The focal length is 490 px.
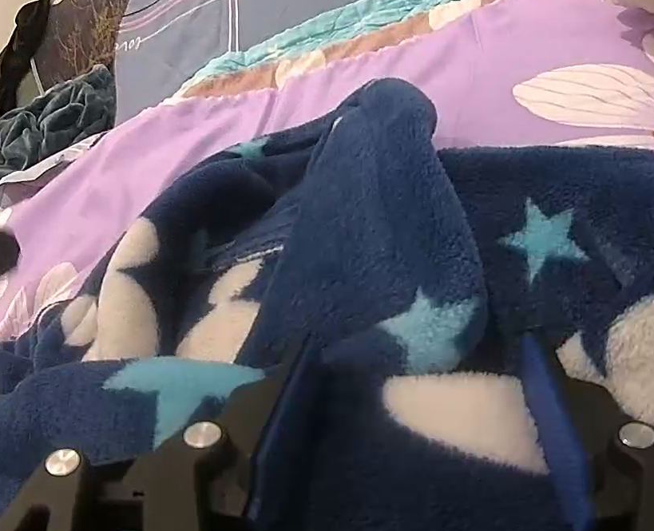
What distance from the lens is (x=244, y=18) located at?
2.260ft

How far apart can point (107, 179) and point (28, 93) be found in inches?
35.57

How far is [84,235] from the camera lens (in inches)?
20.27

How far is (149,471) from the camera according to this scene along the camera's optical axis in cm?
7.6

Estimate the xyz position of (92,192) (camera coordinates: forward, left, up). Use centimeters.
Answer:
(54.6, 29.0, 8.1)

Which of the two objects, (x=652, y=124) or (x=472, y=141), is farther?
(x=472, y=141)

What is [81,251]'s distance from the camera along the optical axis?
50.3 cm

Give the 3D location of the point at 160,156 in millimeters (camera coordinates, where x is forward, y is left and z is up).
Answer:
(553, 201, 123)

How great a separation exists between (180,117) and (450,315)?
0.547 metres

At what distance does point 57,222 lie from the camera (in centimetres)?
55.3

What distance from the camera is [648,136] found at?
0.154 m

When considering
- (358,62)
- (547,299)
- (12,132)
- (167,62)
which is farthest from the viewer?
(12,132)

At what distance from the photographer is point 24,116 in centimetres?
93.9

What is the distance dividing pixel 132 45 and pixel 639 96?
0.861 m

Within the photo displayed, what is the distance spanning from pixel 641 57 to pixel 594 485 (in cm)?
23.6

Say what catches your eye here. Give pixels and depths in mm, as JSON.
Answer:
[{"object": "purple flowered bedsheet", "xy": [576, 47], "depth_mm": 242}]

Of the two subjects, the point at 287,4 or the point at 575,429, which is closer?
the point at 575,429

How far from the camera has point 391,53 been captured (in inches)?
19.37
